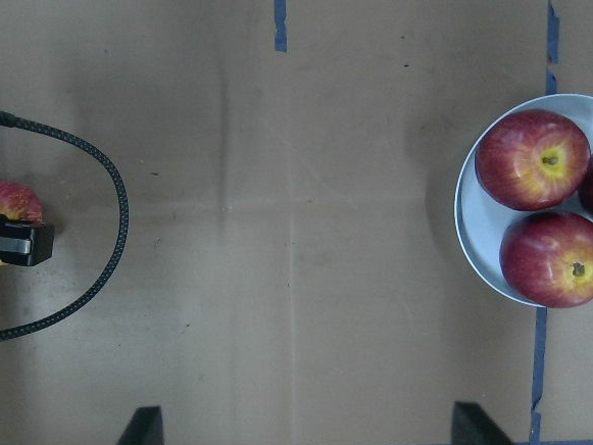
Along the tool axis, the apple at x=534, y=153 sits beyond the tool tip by 0.20 m.
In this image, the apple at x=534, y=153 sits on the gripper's right.
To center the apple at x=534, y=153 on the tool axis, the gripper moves 0.18 m right and 0.10 m up.
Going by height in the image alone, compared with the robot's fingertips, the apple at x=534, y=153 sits higher.
